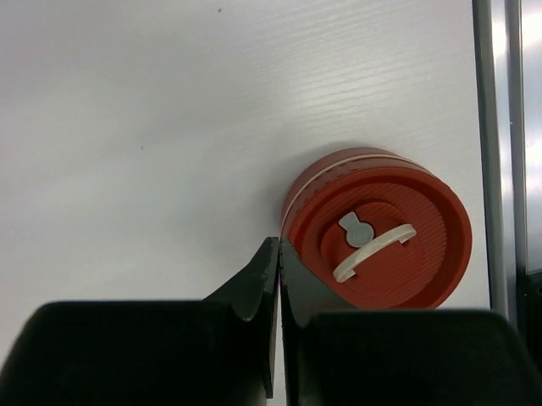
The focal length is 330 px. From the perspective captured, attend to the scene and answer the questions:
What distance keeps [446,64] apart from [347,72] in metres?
0.067

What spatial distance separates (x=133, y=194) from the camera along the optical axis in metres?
0.247

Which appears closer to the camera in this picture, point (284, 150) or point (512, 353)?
point (512, 353)

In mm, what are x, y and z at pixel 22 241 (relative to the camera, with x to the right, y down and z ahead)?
(-199, 30, 258)

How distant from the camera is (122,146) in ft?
0.767

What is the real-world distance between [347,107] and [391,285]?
12.2 centimetres

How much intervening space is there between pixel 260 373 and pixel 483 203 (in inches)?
10.13

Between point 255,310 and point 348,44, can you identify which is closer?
point 255,310

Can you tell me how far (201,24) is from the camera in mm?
208

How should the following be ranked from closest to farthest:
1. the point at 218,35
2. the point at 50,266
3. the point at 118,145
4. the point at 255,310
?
the point at 255,310 → the point at 218,35 → the point at 118,145 → the point at 50,266

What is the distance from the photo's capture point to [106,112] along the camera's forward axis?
0.739ft

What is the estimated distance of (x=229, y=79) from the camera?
0.722 feet

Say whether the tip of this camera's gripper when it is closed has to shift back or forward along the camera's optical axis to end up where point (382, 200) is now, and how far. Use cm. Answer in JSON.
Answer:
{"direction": "forward", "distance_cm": 4.1}

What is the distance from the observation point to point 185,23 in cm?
20.8

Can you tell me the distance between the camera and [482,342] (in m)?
0.031

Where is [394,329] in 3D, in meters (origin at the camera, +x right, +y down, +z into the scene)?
(0.012, 0.012, 0.032)

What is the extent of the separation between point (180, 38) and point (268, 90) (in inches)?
2.55

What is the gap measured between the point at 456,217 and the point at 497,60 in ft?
0.386

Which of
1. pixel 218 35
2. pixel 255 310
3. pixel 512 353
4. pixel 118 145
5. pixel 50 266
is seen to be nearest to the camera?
pixel 512 353

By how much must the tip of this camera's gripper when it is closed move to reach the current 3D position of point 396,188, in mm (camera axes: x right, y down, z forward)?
(69, -28, 41)

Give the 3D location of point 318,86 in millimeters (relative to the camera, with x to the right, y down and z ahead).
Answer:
(29, -79, 223)

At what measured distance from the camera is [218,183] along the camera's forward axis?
0.245 meters

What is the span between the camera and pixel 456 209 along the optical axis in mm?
188

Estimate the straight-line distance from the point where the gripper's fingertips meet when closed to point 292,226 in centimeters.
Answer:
4.4

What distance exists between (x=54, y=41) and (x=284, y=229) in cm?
19.0

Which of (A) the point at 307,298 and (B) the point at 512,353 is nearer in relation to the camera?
(B) the point at 512,353

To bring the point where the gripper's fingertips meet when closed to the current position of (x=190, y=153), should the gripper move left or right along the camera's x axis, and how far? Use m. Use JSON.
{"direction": "left", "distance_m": 0.061}
